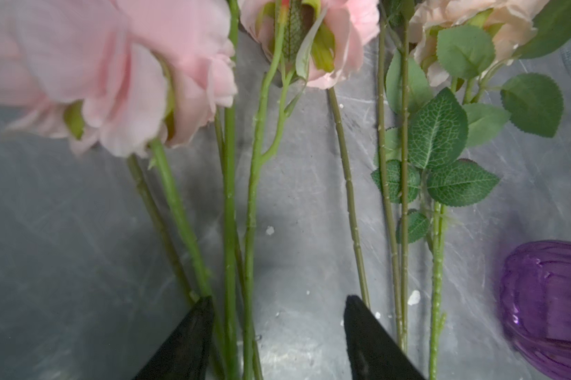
First claim: the peony stem near column 358, row 251 is not nearer the camera than the pale pink peony near column 65, row 30. Second claim: the pale pink peony near column 65, row 30 is not nearer the camera than the peony stem near column 358, row 251. Which is mistaken, the second claim or the first claim?
the second claim
To bring the peony stem near column 358, row 251 toward the pale pink peony near column 65, row 30, should the gripper drag it leftward in the image?
yes
Suppose a depth sensor's output is colored so far things are bright and near things are dark. Which of the peony stem near column 358, row 251 or the pale pink peony near column 65, row 30 shows up brighter?
the peony stem
Reading the scene right to left like a line of text, which comes first, the peony stem near column 358, row 251 or the pale pink peony near column 65, row 30?
the peony stem
